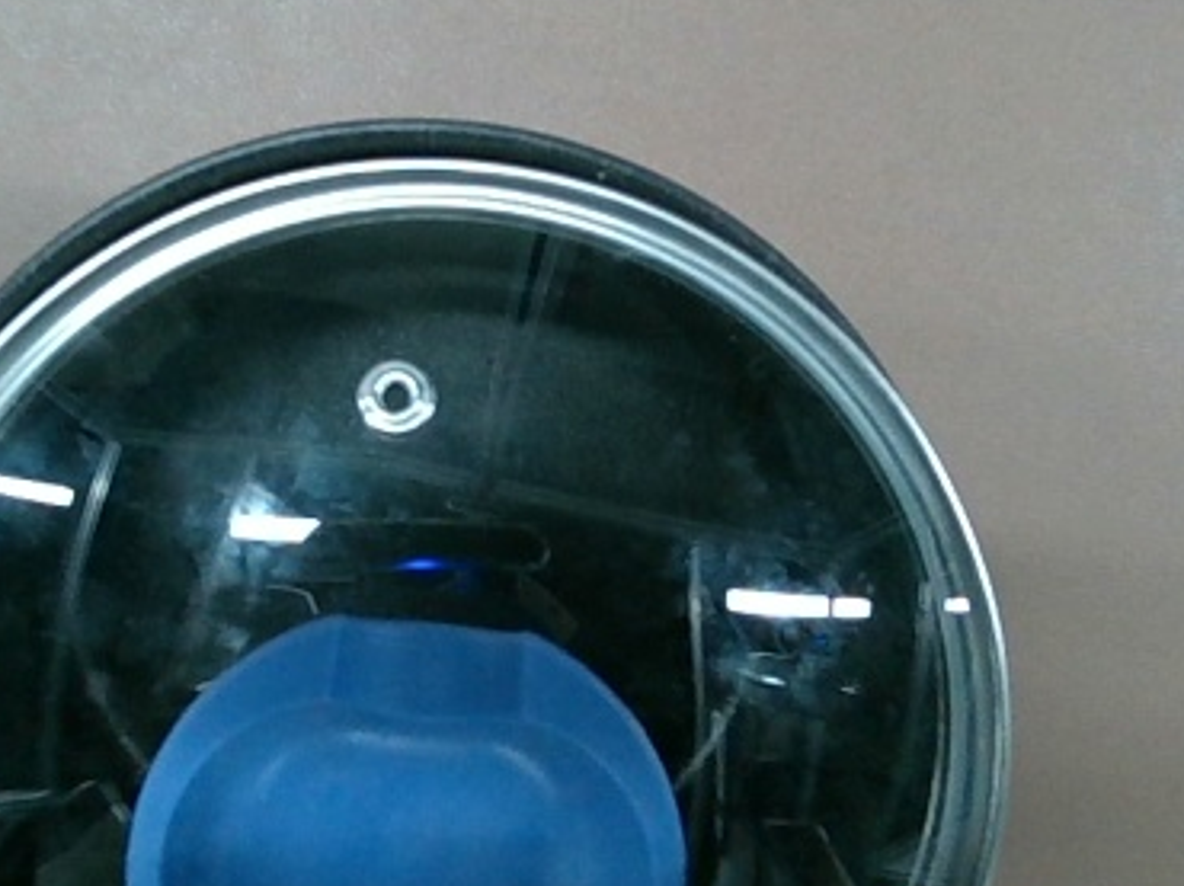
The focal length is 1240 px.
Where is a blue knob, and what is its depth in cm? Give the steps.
Pixel: (404, 849)
Opposite edges: (126, 863), (685, 882)
Apparent span = √((685 − 126)² + (882 − 863)²) = 559 px
Physical span ≈ 6.1 cm
Distance from the camera = focal length × physical span / apparent span = 1240 × 6.1 / 559 = 13.5 cm
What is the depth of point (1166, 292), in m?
0.269
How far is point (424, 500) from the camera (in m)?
0.168
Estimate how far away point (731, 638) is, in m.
0.170
